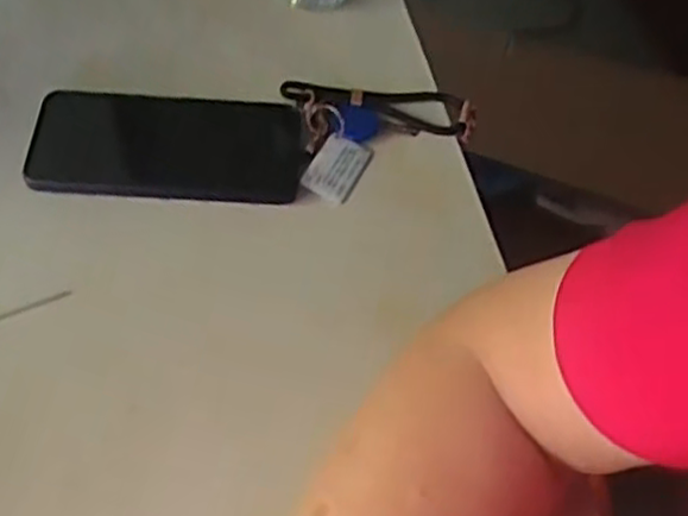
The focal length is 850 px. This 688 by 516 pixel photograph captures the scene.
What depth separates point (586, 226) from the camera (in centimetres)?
101.9

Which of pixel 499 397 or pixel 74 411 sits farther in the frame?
pixel 74 411

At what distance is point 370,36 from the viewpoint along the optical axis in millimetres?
690

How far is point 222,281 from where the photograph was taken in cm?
47.7

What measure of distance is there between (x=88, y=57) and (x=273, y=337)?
288mm

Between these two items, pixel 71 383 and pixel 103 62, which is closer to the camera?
pixel 71 383

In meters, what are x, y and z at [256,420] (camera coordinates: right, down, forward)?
(-0.044, 0.082, 0.428)

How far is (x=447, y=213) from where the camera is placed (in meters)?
0.53

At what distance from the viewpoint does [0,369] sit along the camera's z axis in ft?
1.48

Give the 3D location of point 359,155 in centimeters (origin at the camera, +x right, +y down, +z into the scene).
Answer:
(1.0, -6.7, 55.4)

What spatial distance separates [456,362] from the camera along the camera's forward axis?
387 millimetres

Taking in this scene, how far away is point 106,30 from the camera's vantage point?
0.62 meters

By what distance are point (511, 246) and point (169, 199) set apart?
582 mm

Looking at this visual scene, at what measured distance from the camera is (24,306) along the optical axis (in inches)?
18.54

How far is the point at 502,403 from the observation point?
0.38 metres

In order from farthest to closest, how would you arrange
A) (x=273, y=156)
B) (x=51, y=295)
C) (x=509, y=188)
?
(x=509, y=188) → (x=273, y=156) → (x=51, y=295)

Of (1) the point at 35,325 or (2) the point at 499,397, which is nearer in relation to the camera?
(2) the point at 499,397

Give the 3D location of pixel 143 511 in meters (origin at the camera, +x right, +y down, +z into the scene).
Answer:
(-0.095, 0.121, 0.404)

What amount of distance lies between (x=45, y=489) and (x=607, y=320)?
0.905 feet

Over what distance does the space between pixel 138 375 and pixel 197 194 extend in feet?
0.42

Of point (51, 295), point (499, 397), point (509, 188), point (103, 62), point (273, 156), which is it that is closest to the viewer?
point (499, 397)

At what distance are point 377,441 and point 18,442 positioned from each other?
0.19 m

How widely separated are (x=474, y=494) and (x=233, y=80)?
1.134 ft
